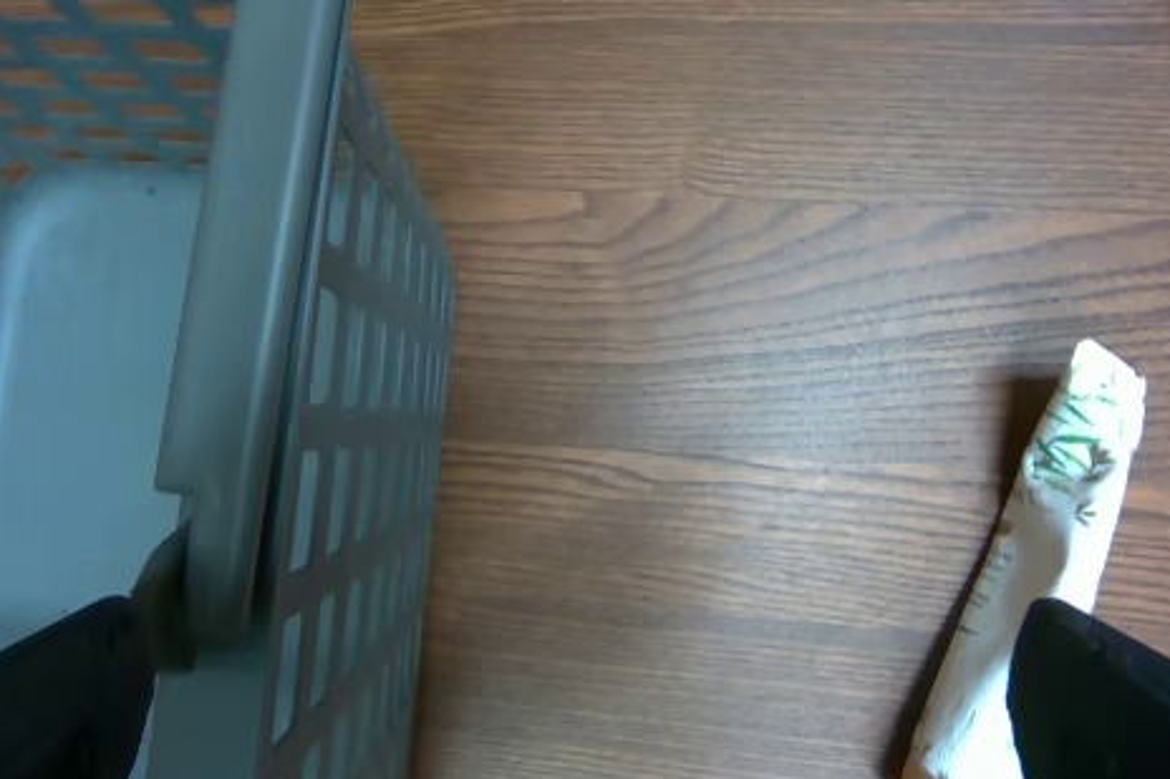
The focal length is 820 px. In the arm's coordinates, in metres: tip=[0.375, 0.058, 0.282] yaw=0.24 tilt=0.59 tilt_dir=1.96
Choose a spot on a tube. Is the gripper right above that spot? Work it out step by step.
Tube: pixel (1057, 520)
Spot straight below the gripper: (621, 506)
Error right in the image ≈ 0.176 m
Error up in the image ≈ -0.002 m
Image right, in the arm's axes = (cos(yaw), sin(yaw)) = (cos(0.24), sin(0.24)) = (0.971, 0.238)
Image up, in the arm's axes = (-sin(yaw), cos(yaw)) = (-0.238, 0.971)
Move = error right × image right + error up × image up = 0.176 × (0.971, 0.238) + (-0.002) × (-0.238, 0.971) = (0.171, 0.040) m
Target = tip + move = (0.375, 0.058) + (0.171, 0.040) = (0.546, 0.098) m
Distance to move = √(0.171² + 0.040²) = 0.176 m
Lined up (within 0.02 m)? 0.176 ≥ 0.02, so no
